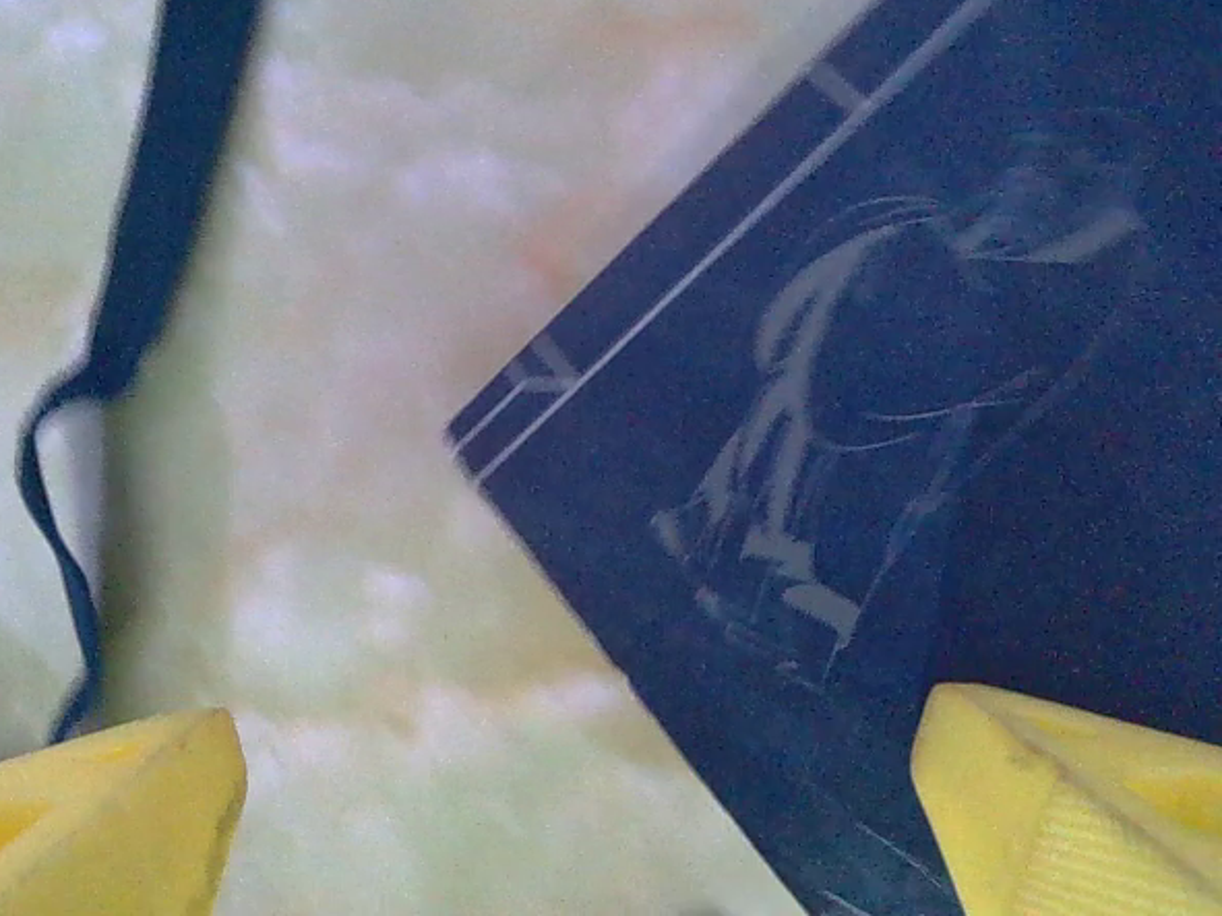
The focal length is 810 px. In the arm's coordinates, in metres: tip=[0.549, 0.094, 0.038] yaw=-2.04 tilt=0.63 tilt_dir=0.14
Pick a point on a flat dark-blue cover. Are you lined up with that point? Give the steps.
Flat dark-blue cover: at (933, 400)
Going straight down, the gripper lands at: (638, 690)
Offset right in the picture ≈ 0.040 m
Offset up in the picture ≈ 0.038 m
Picture right, in the arm's axes = (cos(yaw), sin(yaw)) = (cos(-2.04), sin(-2.04)) = (-0.452, -0.892)
Picture up, in the arm's axes = (-sin(yaw), cos(yaw)) = (0.892, -0.452)
Move = offset right · picture right + offset up · picture up = 0.040 · (-0.452, -0.892) + 0.038 · (0.892, -0.452) = (0.016, -0.053) m
Target = tip + move = (0.549, 0.094) + (0.016, -0.053) = (0.565, 0.041) m
Distance to move = √(0.016² + (-0.053)²) = 0.055 m
Lined up (within 0.02 m)? 0.055 ≥ 0.02, so no
